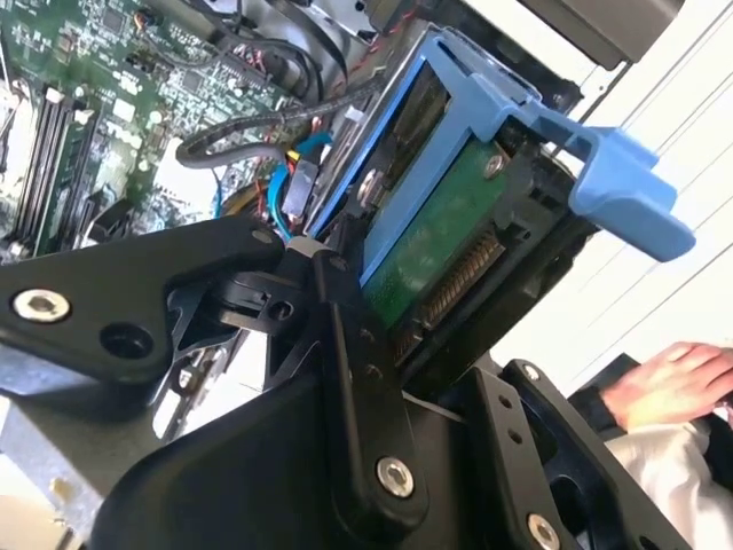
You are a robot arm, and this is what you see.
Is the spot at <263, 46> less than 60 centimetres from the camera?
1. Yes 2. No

1.

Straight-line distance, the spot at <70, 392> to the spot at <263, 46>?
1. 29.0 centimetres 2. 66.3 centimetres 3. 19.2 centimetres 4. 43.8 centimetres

1.

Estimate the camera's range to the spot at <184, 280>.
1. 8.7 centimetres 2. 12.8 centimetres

1.

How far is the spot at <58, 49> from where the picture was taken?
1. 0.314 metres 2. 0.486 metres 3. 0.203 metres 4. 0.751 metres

1.

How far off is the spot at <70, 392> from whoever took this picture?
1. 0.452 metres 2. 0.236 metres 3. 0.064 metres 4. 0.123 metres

3.

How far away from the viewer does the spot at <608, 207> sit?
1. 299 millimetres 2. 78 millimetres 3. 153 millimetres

2.

